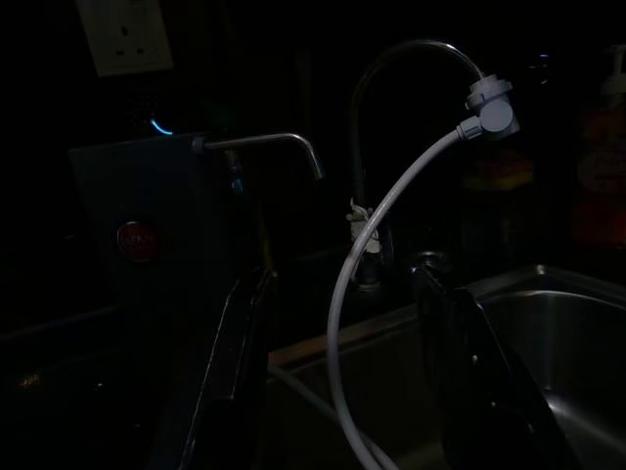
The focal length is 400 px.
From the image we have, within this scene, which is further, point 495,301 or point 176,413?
point 495,301

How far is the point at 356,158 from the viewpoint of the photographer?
490 mm

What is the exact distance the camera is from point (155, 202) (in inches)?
12.80

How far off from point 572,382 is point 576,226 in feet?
0.72

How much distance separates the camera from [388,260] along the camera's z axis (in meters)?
0.49

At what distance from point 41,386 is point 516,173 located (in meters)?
0.65

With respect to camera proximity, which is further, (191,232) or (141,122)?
(141,122)

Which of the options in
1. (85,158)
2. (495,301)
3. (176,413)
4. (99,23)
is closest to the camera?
(176,413)

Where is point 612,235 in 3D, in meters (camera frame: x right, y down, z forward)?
(0.414, 0.000, 0.558)

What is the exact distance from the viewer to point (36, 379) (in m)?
0.44

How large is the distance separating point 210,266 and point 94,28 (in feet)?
0.92

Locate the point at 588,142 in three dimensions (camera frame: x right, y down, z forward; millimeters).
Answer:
(371, -128, 545)

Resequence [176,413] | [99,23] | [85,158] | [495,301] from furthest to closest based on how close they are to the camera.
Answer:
[495,301] → [99,23] → [85,158] → [176,413]

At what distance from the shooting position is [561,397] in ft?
1.77

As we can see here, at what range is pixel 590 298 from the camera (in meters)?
0.51

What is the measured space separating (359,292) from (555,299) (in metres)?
0.26

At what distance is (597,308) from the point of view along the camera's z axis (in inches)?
19.75

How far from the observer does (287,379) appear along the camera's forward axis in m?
0.44

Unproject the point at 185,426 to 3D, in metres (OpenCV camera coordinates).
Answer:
(-0.020, 0.029, 0.060)

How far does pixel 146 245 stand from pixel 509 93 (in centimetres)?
36.5

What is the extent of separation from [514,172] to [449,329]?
0.57 metres

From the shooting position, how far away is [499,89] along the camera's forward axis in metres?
0.38

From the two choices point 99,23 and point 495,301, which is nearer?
point 99,23
